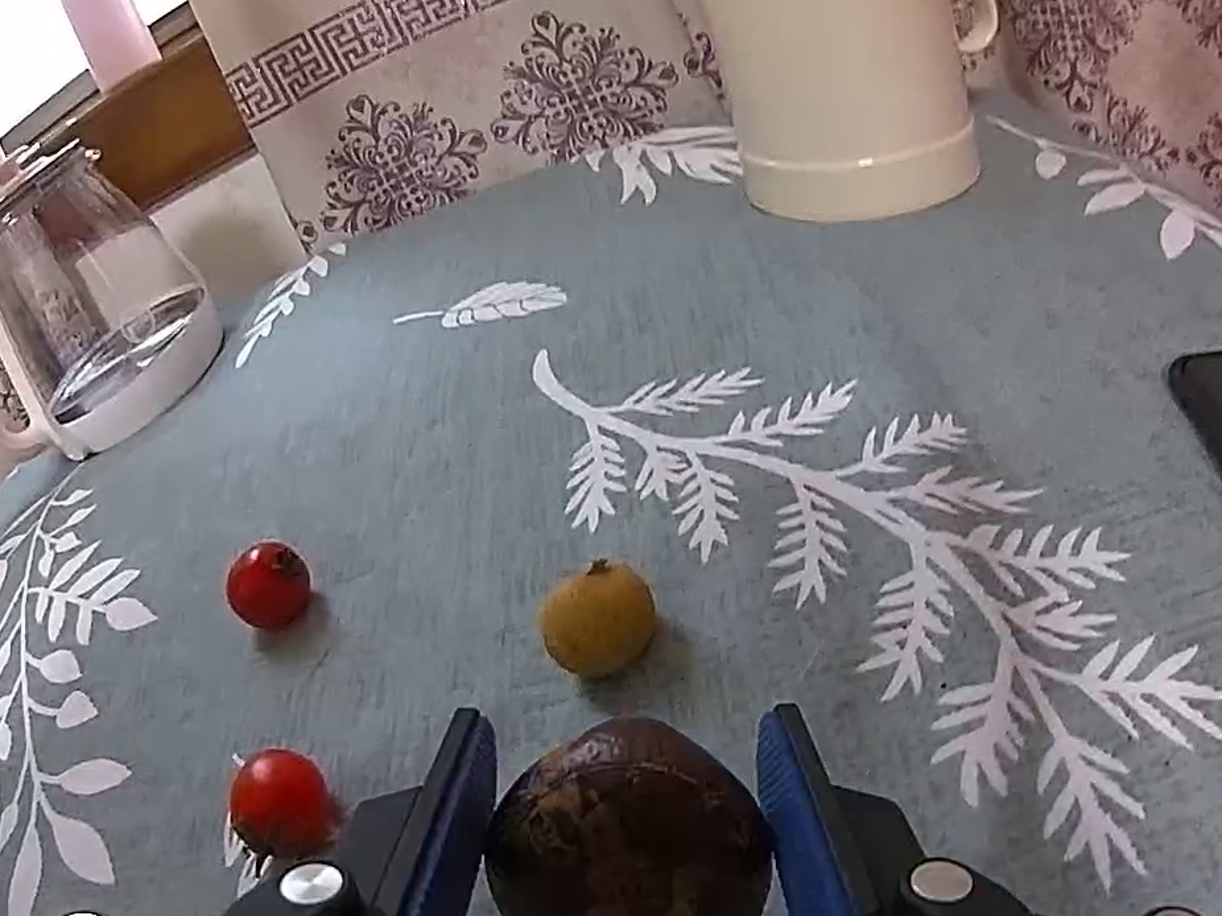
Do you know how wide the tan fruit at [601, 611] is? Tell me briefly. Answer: Looks like 1.1 inches.
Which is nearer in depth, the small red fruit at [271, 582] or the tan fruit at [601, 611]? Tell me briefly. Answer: Looks like the tan fruit.
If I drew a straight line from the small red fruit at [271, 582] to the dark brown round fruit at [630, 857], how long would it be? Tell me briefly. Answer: Roughly 7.5 inches in a straight line.
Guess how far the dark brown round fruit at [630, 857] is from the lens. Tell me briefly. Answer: It's 3.9 inches away.
